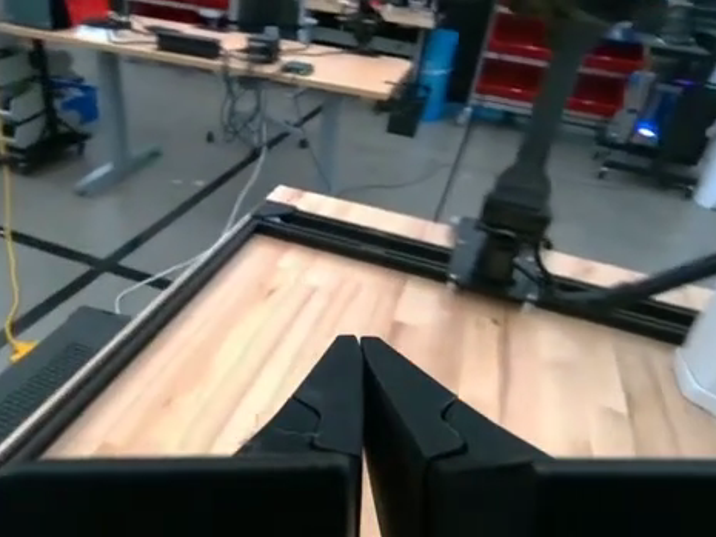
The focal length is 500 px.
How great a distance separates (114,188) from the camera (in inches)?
104.85

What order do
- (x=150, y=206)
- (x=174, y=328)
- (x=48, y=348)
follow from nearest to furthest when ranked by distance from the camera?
(x=174, y=328), (x=48, y=348), (x=150, y=206)

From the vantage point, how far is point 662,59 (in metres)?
3.513

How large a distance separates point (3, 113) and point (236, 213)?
4.222 feet

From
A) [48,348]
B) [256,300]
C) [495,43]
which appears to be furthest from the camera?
[495,43]

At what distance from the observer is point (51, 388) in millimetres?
672

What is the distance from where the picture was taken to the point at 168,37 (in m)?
2.064

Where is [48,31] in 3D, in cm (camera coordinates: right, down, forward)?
(-138.4, -106.2, 211.5)

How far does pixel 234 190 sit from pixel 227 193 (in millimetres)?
64

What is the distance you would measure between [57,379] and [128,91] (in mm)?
4007

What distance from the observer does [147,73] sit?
4473mm

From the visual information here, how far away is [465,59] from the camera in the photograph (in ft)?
14.041

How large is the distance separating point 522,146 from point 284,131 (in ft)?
9.900

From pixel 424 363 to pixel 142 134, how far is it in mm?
3321

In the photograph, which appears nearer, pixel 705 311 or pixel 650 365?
pixel 705 311

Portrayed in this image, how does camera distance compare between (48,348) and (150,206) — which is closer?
(48,348)

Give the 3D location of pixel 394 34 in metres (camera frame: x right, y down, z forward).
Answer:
(0.298, -1.947, 4.205)

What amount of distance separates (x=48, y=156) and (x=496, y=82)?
3.495 meters

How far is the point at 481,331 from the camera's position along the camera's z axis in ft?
2.164

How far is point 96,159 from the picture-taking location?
2.938m

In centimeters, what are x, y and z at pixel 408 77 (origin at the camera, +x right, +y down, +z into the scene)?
(22.2, -85.3, 226.6)

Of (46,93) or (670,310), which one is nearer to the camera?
(670,310)

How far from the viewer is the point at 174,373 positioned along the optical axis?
520mm
